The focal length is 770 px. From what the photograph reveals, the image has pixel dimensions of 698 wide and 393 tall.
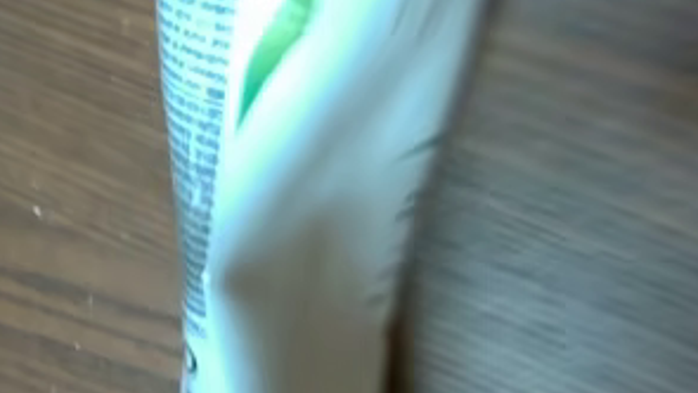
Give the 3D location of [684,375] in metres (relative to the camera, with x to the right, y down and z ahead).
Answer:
(0.061, 0.033, 0.148)

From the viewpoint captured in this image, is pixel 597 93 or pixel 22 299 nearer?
pixel 597 93

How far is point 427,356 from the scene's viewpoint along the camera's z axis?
6.52 inches

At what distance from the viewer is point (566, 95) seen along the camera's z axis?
5.26 inches

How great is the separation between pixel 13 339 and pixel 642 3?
0.182 metres

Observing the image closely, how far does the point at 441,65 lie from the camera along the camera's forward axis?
129mm

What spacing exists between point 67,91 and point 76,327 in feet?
0.227

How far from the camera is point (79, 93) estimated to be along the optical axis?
167mm

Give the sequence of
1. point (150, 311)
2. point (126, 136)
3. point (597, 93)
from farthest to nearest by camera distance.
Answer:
1. point (150, 311)
2. point (126, 136)
3. point (597, 93)

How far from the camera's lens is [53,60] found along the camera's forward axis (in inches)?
6.52

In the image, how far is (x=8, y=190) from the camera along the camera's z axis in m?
0.188

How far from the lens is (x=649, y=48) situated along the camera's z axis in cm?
12.7

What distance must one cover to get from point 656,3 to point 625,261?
4.5cm

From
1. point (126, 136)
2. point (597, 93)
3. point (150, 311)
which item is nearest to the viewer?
point (597, 93)

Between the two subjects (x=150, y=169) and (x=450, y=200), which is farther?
(x=150, y=169)

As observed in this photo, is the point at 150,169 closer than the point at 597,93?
No

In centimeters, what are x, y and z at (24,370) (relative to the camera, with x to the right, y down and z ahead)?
(-9.7, 5.2, 21.7)

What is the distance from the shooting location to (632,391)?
0.153 meters

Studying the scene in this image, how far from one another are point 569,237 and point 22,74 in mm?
123

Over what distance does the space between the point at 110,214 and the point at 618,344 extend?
4.48 inches

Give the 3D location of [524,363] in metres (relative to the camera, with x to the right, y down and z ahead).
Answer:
(0.035, 0.034, 0.158)

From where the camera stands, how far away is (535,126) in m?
0.137

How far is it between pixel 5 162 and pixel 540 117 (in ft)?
0.417
